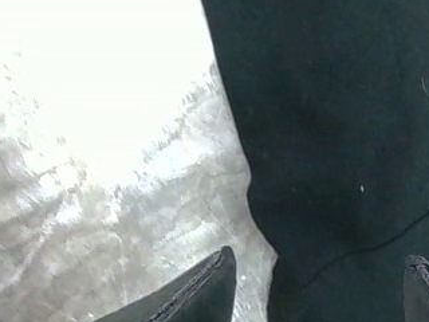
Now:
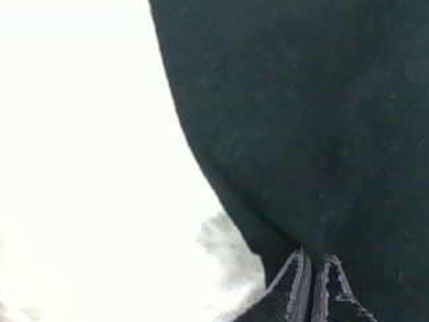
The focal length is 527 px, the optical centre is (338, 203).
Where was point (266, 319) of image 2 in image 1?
on the gripper
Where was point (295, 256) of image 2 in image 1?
on the gripper
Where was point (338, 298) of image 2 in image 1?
on the gripper
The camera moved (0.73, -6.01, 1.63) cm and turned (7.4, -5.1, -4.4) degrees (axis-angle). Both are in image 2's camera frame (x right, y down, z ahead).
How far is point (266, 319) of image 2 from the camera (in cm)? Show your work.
Match in image 1: it moves with the camera, so can't triangulate
Depth by eye ≈ 9.5 cm
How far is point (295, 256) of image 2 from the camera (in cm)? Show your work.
Match in image 1: it moves with the camera, so can't triangulate
Depth by eye ≈ 14.0 cm
